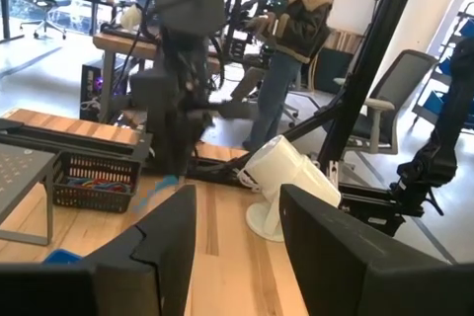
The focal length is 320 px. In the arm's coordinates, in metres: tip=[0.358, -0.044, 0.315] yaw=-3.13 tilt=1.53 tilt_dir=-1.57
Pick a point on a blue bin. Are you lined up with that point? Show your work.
Blue bin: pixel (57, 256)
Where the gripper would land if lowered vertically: below the image
Error right in the image ≈ -0.151 m
Error up in the image ≈ 0.211 m
Image right, in the arm's axes = (cos(yaw), sin(yaw)) = (cos(-3.13), sin(-3.13)) = (-1.000, -0.012)
Image up, in the arm's axes = (-sin(yaw), cos(yaw)) = (0.012, -1.000)
Move = error right × image right + error up × image up = -0.151 × (-1.000, -0.012) + 0.211 × (0.012, -1.000) = (0.154, -0.209) m
Target = tip + move = (0.358, -0.044) + (0.154, -0.209) = (0.512, -0.253) m
Length of the move = √(0.154² + (-0.209)²) = 0.260 m
Lined up (within 0.02 m)? 0.260 ≥ 0.02, so no
